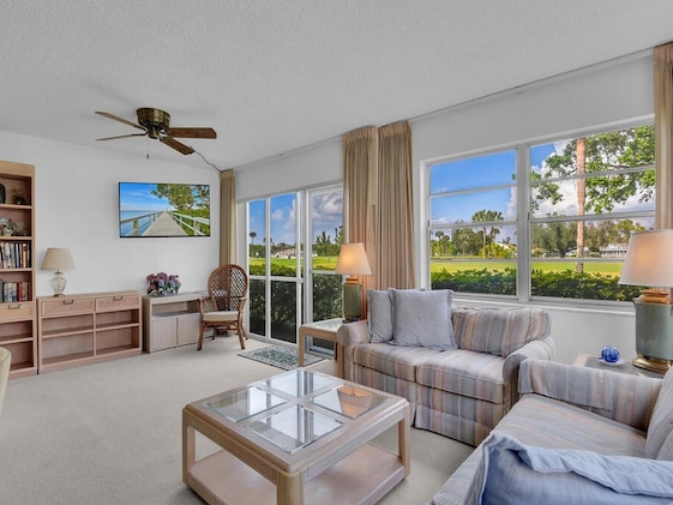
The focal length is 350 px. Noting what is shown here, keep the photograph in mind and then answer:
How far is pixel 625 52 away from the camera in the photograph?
8.15ft

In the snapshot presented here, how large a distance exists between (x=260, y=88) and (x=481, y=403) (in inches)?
113

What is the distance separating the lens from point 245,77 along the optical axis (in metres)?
2.72

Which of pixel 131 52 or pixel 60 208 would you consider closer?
pixel 131 52

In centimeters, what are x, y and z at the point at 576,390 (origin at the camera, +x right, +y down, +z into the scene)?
(123, 71, 183)

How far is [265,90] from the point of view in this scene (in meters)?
2.94

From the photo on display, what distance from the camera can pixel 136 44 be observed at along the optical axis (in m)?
2.26

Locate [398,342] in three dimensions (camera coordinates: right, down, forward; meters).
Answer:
(0.52, 0.75, 2.93)

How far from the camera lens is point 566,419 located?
167 centimetres

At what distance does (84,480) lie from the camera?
189 centimetres

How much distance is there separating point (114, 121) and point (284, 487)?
12.3ft

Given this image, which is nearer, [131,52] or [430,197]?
[131,52]

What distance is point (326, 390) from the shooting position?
220cm

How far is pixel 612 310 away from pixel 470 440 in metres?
1.51

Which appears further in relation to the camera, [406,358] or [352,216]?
[352,216]

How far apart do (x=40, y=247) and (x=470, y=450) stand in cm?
486

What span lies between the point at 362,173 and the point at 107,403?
3.25 m

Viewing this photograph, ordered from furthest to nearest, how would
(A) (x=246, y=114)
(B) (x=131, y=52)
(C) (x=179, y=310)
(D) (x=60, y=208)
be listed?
(C) (x=179, y=310) > (D) (x=60, y=208) > (A) (x=246, y=114) > (B) (x=131, y=52)

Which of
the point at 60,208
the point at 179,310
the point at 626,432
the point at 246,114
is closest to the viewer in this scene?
the point at 626,432

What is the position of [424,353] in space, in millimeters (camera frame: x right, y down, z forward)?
(673, 779, 2706)

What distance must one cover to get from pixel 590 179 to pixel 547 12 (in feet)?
4.59

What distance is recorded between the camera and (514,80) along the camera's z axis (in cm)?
286

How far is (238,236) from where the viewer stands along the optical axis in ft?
18.1
